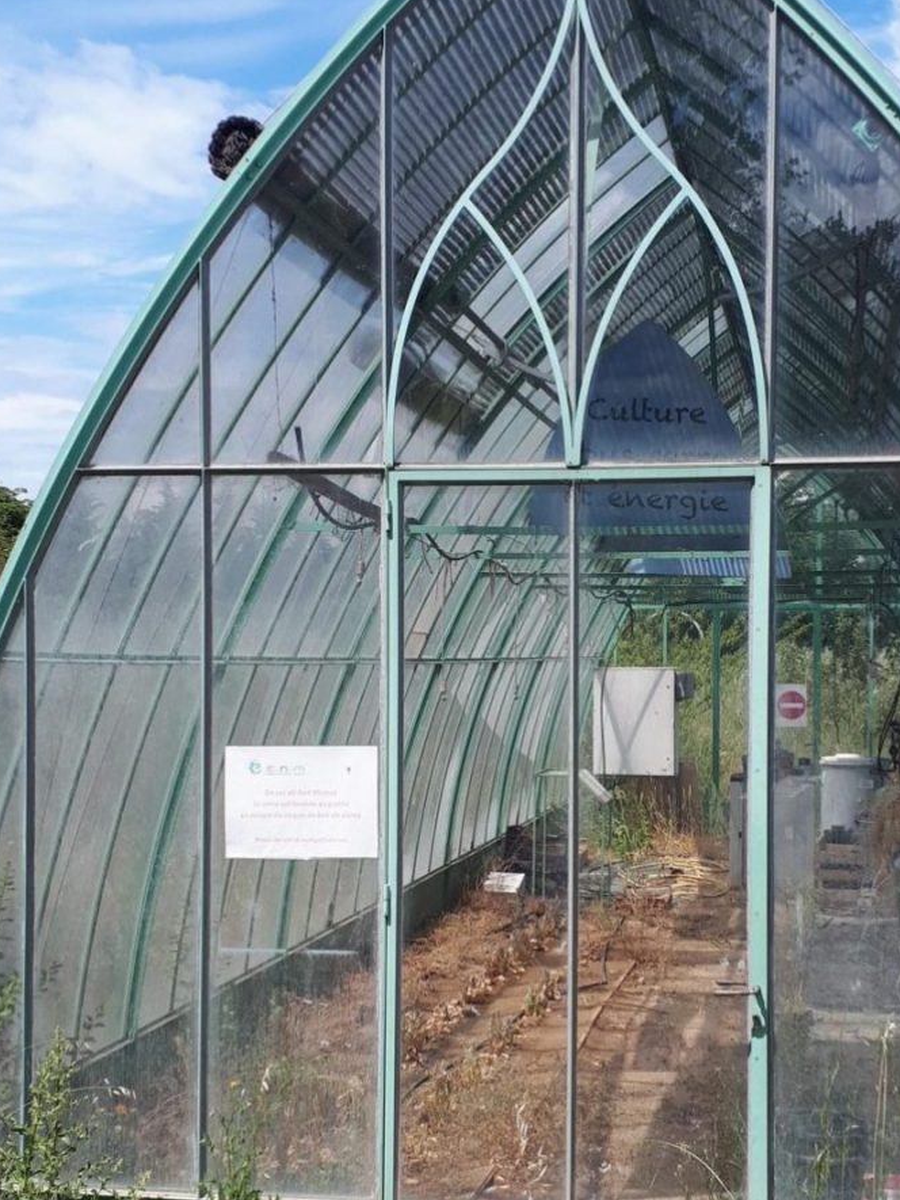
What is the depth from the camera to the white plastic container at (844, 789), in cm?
659.0
